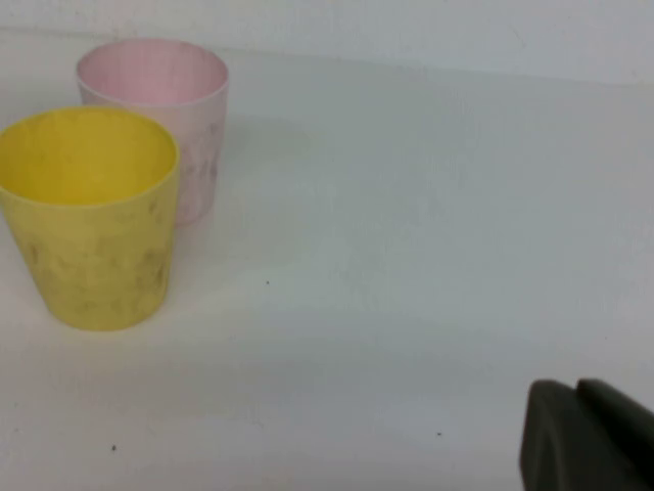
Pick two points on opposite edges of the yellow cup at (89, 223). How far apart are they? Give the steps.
Actual span ≈ 10.2 cm
Endpoints: (89, 106), (89, 329)
Apparent span = 329 - 106 = 223 px
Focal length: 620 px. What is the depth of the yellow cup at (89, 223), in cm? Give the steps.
Distance from the camera = focal length * actual span / apparent span = 620 * 10.2 / 223 = 28.4 cm
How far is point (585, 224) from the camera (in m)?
0.41
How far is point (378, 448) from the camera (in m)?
0.27
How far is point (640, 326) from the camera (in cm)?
34.0
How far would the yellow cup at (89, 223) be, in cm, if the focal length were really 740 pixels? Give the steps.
Distance from the camera = focal length * actual span / apparent span = 740 * 10.2 / 223 = 33.8 cm
